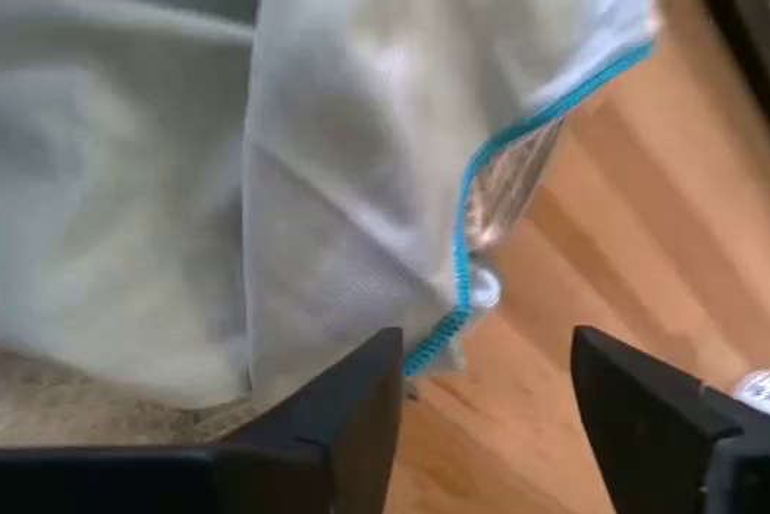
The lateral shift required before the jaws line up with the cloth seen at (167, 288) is 10 cm to the left.
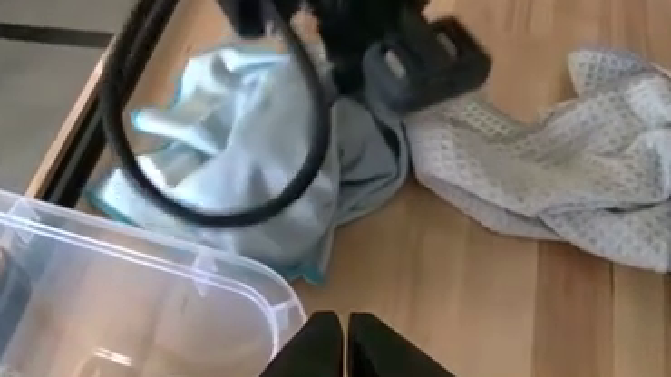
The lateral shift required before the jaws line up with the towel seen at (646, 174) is 19 cm to the right.
